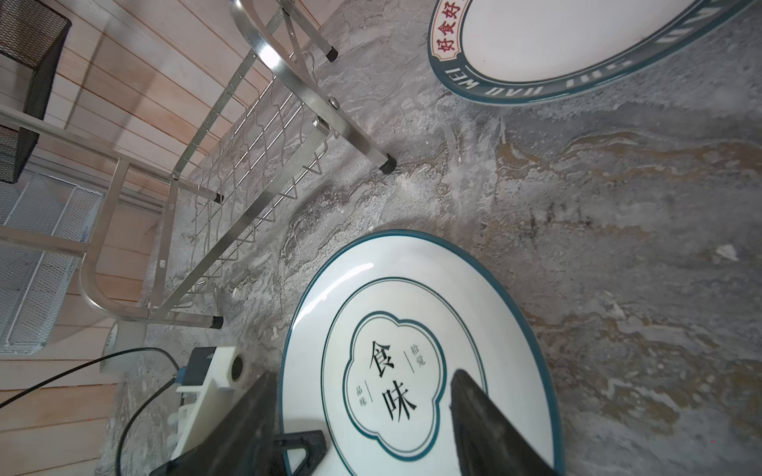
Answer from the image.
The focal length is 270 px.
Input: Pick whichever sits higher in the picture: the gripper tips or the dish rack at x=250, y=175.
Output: the dish rack at x=250, y=175
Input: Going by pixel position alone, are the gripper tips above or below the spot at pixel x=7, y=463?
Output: above
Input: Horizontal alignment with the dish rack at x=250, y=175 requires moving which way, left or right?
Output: left
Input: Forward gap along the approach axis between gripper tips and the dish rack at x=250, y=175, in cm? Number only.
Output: 38.2
